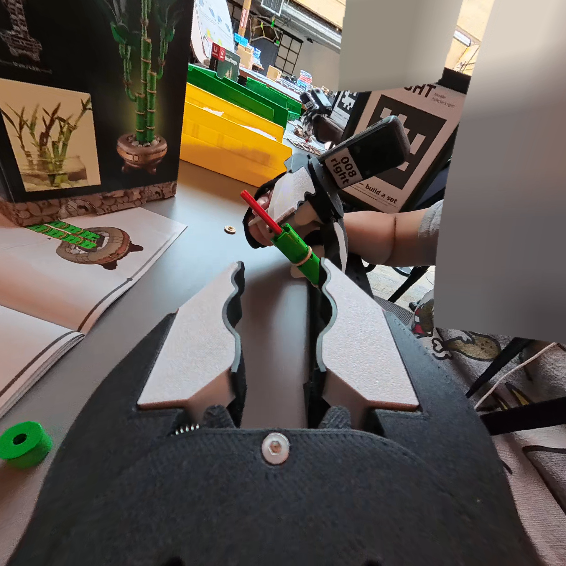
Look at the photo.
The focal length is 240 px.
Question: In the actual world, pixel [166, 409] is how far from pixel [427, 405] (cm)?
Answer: 6.8

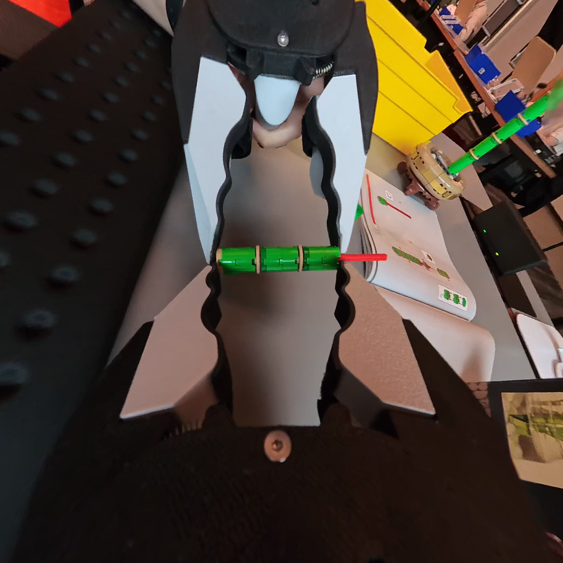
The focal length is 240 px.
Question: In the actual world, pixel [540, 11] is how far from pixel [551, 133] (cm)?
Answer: 531.8

